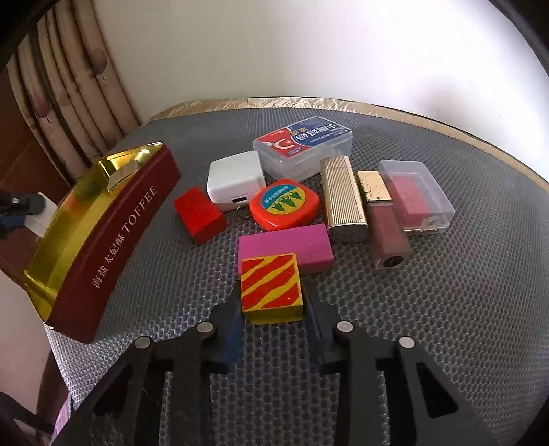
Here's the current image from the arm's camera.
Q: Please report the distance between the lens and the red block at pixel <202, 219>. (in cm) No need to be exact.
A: ~18 cm.
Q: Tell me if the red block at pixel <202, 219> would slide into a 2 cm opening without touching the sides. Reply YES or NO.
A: NO.
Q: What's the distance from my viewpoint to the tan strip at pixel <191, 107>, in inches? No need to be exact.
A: ~18 in.
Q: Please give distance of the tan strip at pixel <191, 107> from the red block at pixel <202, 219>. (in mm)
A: ~464 mm.
